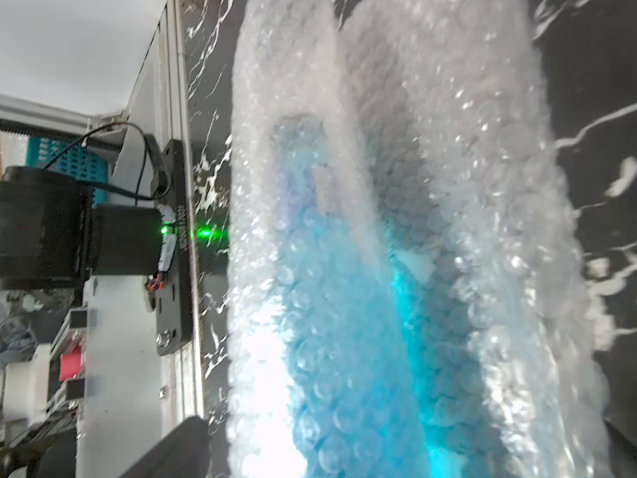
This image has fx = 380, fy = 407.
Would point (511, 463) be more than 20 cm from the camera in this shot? No
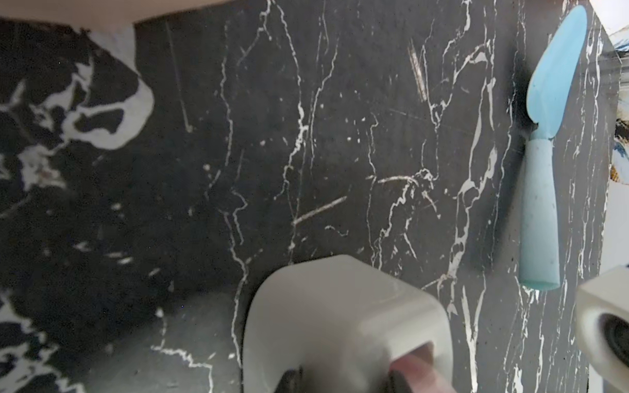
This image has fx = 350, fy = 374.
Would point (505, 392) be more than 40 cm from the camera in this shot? No
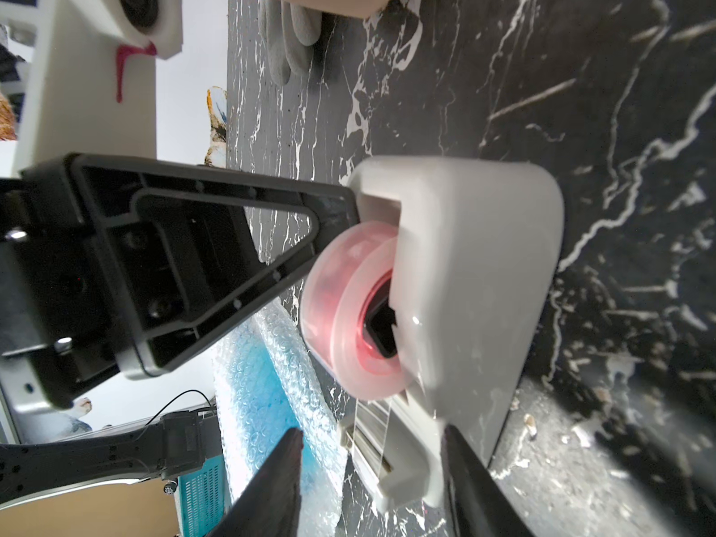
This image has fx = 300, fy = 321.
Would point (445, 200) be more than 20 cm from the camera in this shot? No
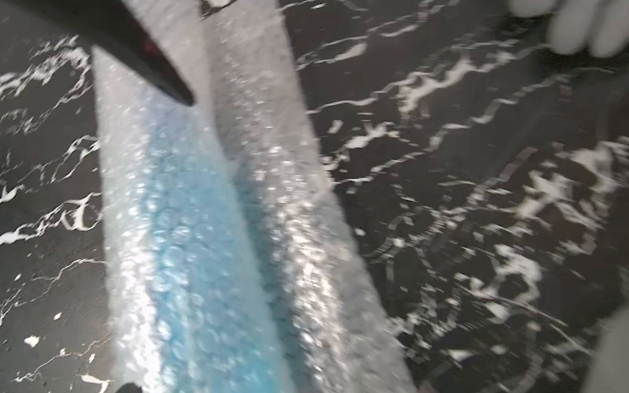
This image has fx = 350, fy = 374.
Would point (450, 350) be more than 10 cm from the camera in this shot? Yes
